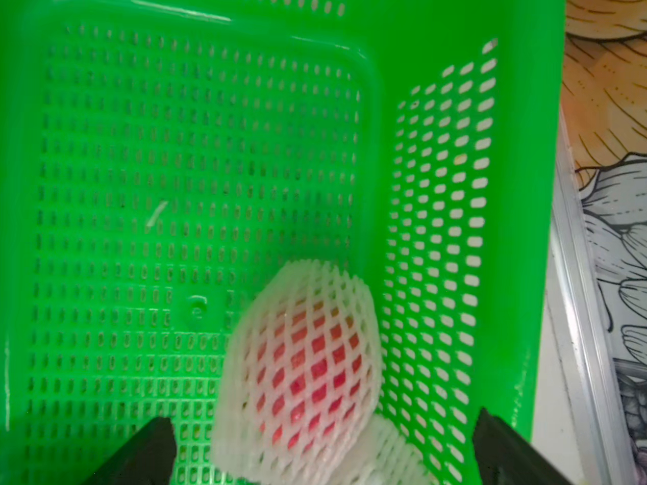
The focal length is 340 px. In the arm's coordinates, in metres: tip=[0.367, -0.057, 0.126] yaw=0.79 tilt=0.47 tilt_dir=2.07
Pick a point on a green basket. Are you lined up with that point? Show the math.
Green basket: pixel (149, 105)
Where the gripper would land: (310, 362)
Error right in the picture ≈ -0.085 m
Error up in the picture ≈ 0.116 m
Picture right, in the arm's axes = (cos(yaw), sin(yaw)) = (cos(0.79), sin(0.79)) = (0.704, 0.710)
Picture up, in the arm's axes = (-sin(yaw), cos(yaw)) = (-0.710, 0.704)
Move = error right * picture right + error up * picture up = -0.085 * (0.704, 0.710) + 0.116 * (-0.710, 0.704) = (-0.142, 0.021) m
Target = tip + move = (0.367, -0.057) + (-0.142, 0.021) = (0.225, -0.036) m
Distance to move = sqrt((-0.142)^2 + 0.021^2) = 0.144 m
Lined up (within 0.02 m)? 0.144 >= 0.02, so no
